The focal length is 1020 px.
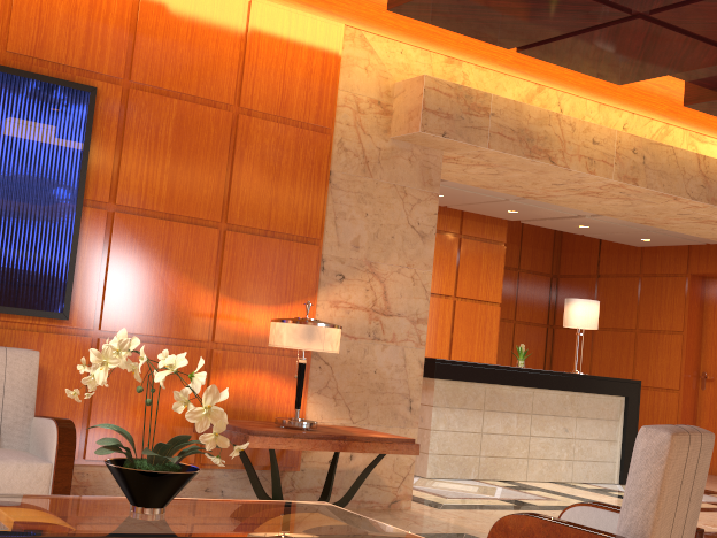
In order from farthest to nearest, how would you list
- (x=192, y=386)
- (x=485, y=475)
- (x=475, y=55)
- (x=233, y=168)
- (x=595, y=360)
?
(x=595, y=360) → (x=485, y=475) → (x=475, y=55) → (x=233, y=168) → (x=192, y=386)

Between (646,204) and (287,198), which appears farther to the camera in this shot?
(646,204)

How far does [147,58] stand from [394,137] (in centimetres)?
202

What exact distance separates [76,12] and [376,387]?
3380 mm

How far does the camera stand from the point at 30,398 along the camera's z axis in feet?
18.7

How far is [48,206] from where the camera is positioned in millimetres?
6030

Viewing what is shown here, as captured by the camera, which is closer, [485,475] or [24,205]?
[24,205]

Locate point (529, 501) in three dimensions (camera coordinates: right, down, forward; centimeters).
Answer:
(147, 201, 896)

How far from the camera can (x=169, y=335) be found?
6.54m

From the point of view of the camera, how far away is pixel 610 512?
4159mm

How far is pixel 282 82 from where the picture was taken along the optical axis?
23.1ft

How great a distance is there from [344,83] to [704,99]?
2791mm

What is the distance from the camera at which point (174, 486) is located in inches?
134

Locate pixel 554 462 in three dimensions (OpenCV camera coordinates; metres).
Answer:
(2.03, 2.02, 10.82)

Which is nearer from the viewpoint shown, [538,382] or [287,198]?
[287,198]

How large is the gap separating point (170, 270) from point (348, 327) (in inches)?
58.6

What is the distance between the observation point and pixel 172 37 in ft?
21.6

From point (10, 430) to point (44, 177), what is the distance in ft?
4.97

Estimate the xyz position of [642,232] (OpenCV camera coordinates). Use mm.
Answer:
(3447, -443, 12648)

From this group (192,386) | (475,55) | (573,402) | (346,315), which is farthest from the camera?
(573,402)

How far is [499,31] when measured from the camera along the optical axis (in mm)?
6685

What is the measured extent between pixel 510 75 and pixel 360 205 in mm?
1854

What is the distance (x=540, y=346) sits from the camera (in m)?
16.2
